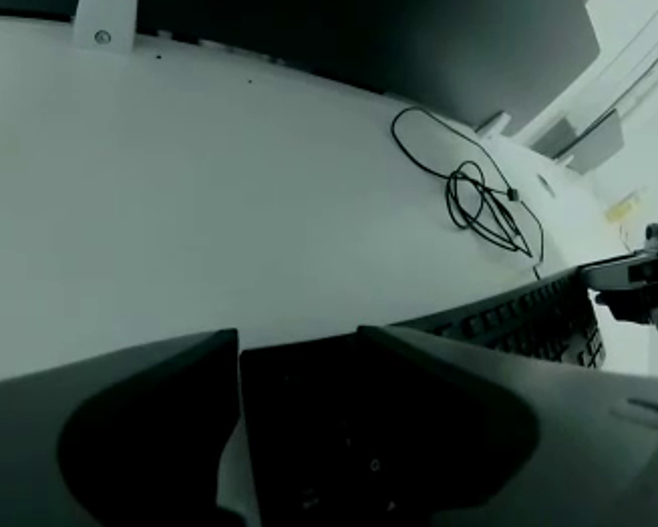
In this image, the depth of point (168, 141) is roughly 147 millimeters.
In this image, the depth of point (314, 89) is roughly 253 millimeters.
In this image, the depth of point (433, 139) is roughly 344 millimeters.
